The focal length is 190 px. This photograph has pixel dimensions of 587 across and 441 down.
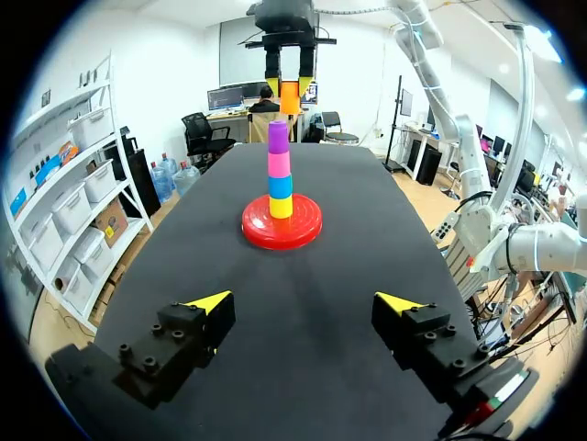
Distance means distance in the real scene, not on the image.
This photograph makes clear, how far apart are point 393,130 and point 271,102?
5.953 feet

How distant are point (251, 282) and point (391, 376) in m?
0.256

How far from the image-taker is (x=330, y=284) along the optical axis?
301 mm

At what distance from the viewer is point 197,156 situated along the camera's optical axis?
2.393m

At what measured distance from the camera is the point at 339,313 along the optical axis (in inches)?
10.21

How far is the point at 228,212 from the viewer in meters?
0.447

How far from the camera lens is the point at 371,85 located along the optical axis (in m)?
2.490

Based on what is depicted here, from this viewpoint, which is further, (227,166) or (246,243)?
(227,166)

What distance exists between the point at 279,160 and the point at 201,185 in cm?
37.3

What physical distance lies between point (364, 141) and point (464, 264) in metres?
3.149

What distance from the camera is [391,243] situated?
14.78 inches

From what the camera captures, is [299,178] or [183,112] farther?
[183,112]

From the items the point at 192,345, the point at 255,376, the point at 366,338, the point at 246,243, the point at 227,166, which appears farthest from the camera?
the point at 227,166

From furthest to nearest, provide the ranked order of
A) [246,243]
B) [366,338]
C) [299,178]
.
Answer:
[299,178], [246,243], [366,338]

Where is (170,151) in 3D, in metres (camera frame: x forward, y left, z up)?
(2.032, 1.794, 0.993)

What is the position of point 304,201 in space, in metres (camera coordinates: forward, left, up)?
(0.444, -0.003, 0.053)

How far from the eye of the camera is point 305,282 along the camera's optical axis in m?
0.304

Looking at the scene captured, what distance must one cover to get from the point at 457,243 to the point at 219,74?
398.4 cm

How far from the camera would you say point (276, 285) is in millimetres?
298

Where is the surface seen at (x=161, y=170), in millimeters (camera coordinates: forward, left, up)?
(1709, 1599, 614)

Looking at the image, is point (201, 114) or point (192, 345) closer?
point (192, 345)

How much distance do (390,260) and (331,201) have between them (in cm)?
22.1

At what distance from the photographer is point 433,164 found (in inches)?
88.23
